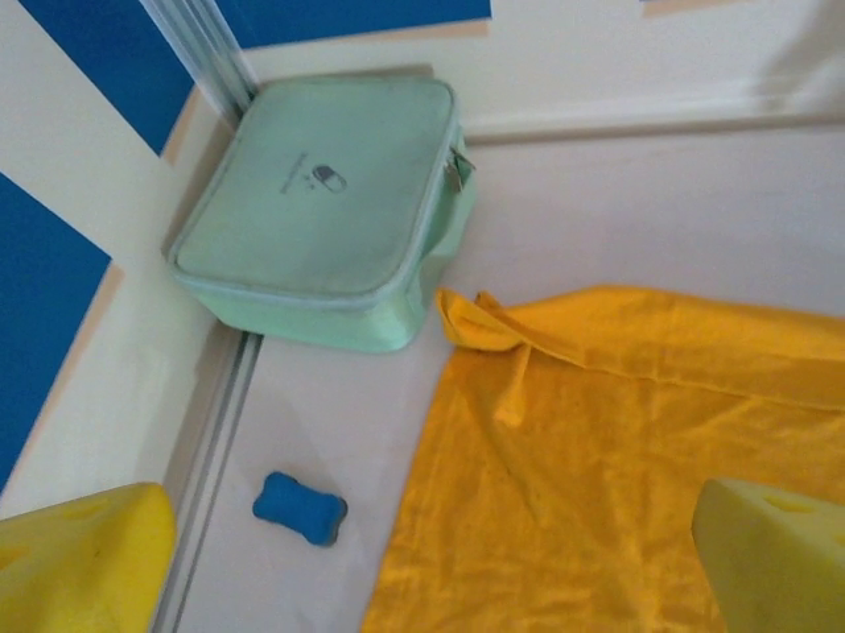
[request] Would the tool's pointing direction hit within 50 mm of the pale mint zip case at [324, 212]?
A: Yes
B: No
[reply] B
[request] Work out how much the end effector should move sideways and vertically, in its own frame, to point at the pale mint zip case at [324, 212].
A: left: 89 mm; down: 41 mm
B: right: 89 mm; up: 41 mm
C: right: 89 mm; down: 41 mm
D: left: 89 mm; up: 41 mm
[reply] A
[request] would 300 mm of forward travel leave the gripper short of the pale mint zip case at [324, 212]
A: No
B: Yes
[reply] B
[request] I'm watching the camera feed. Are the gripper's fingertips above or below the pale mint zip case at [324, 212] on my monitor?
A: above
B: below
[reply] B
